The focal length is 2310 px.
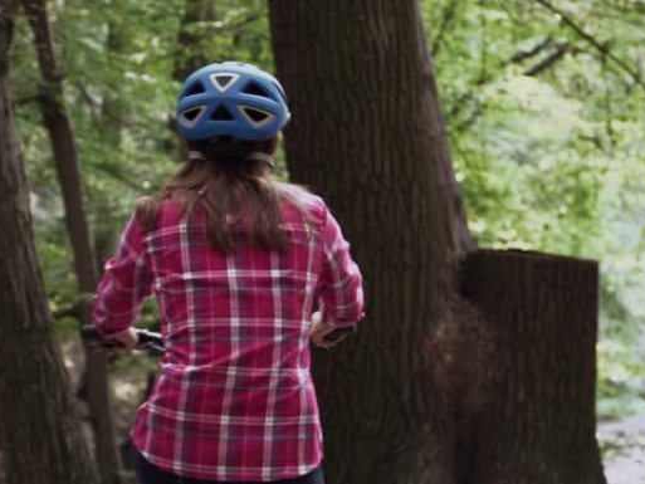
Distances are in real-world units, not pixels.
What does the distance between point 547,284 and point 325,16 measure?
1.76 m

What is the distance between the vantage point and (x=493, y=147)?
2960 centimetres

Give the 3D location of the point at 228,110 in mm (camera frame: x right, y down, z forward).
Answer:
(-239, -335, 5852)

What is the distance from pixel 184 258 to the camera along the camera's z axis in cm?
572

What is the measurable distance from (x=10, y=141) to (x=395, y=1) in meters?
2.21

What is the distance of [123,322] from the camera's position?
6.15 meters

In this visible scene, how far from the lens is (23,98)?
2192 cm

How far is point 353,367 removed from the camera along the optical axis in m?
11.7

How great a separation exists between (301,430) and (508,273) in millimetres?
6046

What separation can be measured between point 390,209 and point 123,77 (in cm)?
1348

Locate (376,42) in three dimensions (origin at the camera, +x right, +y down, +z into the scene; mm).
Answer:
(274, -1012, 11686)

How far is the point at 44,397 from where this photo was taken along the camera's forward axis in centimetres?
1269

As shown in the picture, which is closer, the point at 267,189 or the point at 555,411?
the point at 267,189

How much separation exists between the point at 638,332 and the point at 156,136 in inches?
589

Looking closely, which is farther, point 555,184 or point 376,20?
point 555,184

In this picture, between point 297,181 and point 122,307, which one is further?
point 297,181

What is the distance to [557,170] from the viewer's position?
3016cm

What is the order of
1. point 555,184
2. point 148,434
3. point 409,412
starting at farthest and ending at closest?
1. point 555,184
2. point 409,412
3. point 148,434

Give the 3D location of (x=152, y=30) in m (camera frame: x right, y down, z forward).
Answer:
(-1.98, -2.47, 26.92)

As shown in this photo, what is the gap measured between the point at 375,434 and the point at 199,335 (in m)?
6.02

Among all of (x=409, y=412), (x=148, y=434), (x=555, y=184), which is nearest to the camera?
(x=148, y=434)

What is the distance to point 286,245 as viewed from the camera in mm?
5734

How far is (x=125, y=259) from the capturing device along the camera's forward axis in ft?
19.5
